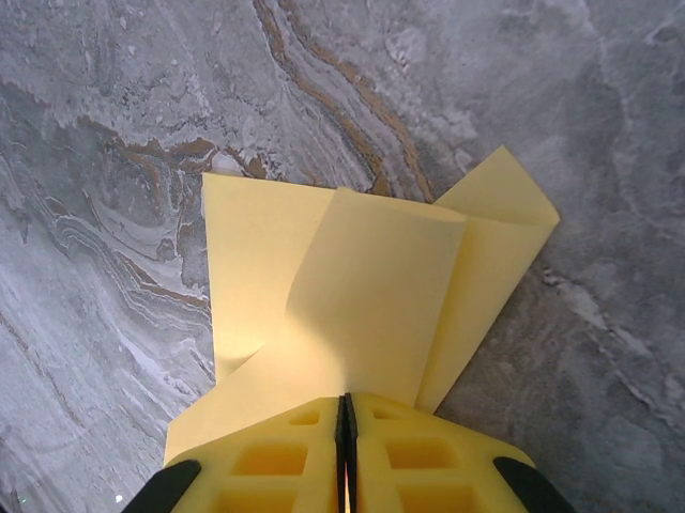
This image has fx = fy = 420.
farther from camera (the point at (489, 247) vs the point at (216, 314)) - the point at (216, 314)
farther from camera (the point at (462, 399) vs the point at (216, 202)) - the point at (216, 202)
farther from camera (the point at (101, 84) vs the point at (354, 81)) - the point at (101, 84)
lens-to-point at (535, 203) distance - 63 millimetres
